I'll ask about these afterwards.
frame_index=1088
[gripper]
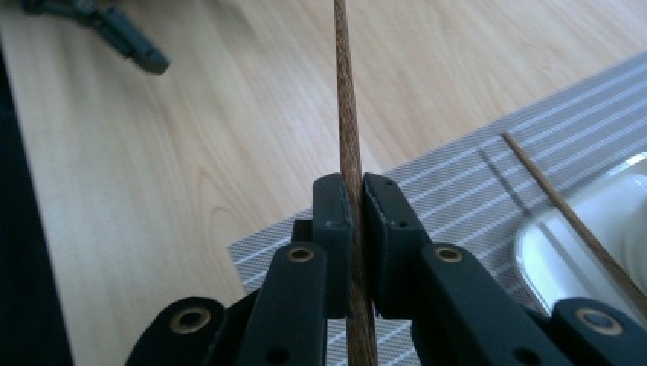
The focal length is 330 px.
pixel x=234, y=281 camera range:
197 millimeters
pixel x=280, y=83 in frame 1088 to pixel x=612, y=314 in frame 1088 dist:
235 millimeters
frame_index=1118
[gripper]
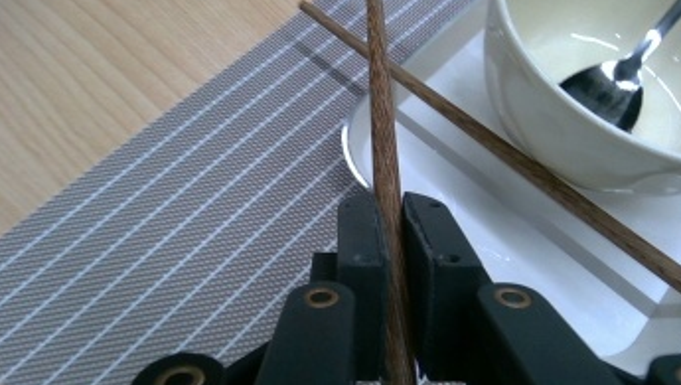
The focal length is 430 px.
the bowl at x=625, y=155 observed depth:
126 millimeters
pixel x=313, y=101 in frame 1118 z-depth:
206 millimeters
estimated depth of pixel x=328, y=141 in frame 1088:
236 millimeters
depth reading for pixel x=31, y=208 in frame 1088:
217 millimeters
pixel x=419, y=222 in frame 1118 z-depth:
91 millimeters
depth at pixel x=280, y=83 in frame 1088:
253 millimeters
